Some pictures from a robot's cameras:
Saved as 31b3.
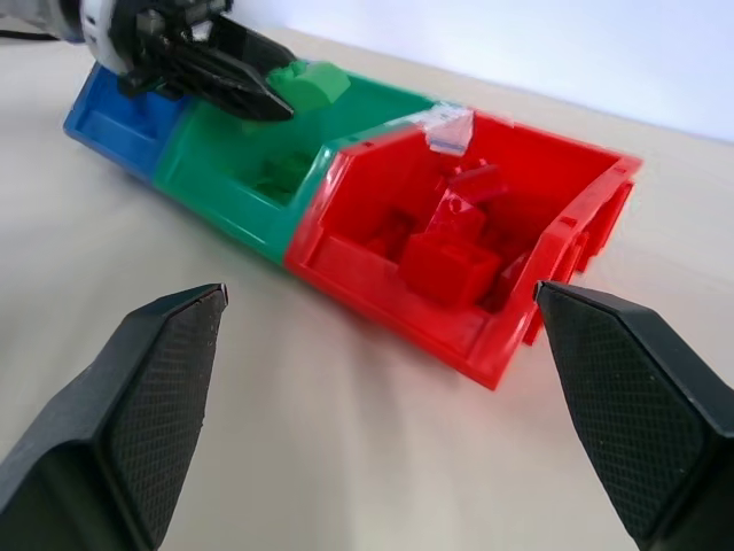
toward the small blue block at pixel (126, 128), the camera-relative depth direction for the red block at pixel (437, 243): farther
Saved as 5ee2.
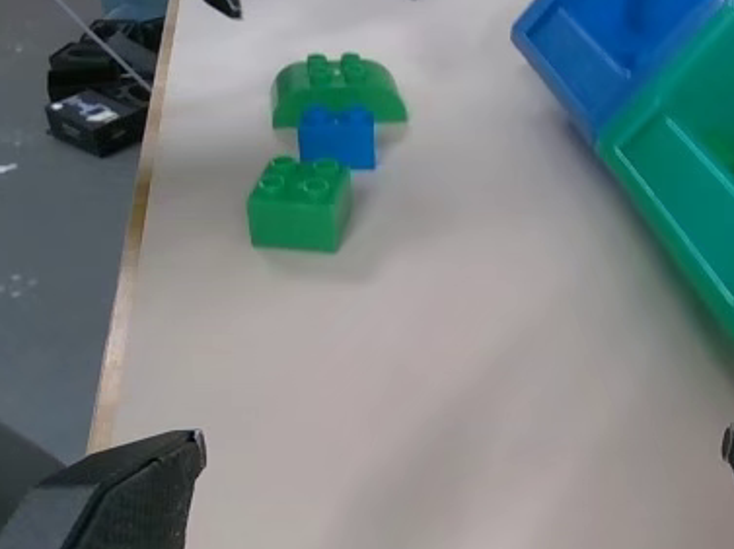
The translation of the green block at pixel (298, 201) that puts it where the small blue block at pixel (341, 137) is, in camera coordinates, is 10 millimeters to the right, 37 millimeters up and 44 millimeters forward.
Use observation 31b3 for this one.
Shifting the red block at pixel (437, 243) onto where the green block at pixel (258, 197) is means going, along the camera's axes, 88 millimeters to the left, 29 millimeters up and 56 millimeters forward.
